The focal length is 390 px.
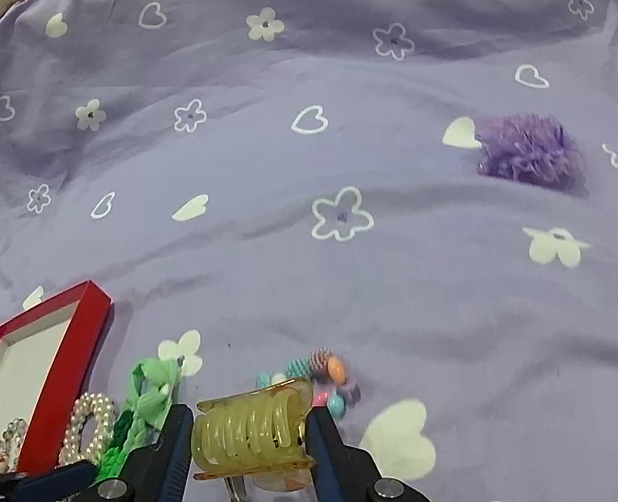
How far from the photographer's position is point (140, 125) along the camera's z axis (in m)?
0.425

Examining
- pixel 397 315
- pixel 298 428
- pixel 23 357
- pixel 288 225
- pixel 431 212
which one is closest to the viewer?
pixel 298 428

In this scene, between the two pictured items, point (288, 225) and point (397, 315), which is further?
point (288, 225)

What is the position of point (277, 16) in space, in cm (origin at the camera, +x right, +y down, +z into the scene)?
(-2.3, -26.8, 38.1)

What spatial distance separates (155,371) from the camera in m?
0.211

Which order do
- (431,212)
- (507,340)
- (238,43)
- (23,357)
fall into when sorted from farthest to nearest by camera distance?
1. (238,43)
2. (23,357)
3. (431,212)
4. (507,340)

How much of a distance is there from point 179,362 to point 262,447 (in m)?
0.141

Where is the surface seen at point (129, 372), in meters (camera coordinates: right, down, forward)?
(-0.122, 0.081, 0.236)

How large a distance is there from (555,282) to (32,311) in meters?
0.420

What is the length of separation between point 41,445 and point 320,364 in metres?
0.189

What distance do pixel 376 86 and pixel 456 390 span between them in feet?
0.989

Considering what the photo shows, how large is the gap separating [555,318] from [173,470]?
17.7cm

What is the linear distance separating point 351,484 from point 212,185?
1.011 ft

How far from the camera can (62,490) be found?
0.476ft

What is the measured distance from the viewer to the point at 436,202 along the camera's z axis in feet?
0.801

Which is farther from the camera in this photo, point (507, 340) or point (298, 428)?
point (507, 340)

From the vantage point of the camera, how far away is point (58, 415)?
20.5 cm

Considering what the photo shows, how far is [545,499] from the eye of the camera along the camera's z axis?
4.36 inches

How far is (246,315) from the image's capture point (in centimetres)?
23.4

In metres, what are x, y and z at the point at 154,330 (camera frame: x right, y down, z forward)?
(-0.108, 0.055, 0.254)

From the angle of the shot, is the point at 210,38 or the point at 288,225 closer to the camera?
the point at 288,225

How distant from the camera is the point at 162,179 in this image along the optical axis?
1.241 feet

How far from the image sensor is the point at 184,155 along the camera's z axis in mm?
390
